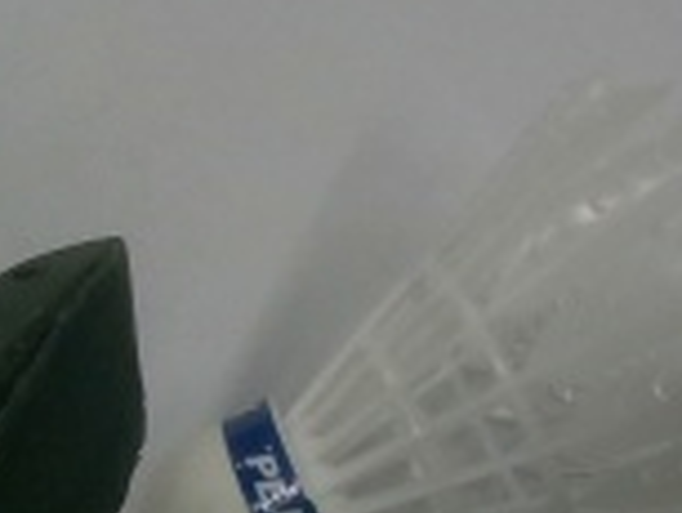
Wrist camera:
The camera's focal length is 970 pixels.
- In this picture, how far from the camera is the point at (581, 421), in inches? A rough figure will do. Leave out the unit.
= 4
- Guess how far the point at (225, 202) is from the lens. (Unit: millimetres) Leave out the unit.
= 160
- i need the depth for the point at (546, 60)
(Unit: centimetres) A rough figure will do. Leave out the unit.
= 19
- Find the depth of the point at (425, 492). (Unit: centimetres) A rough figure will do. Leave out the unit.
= 11
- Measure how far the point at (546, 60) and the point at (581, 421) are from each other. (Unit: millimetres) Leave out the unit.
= 104
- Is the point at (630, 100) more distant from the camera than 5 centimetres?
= Yes
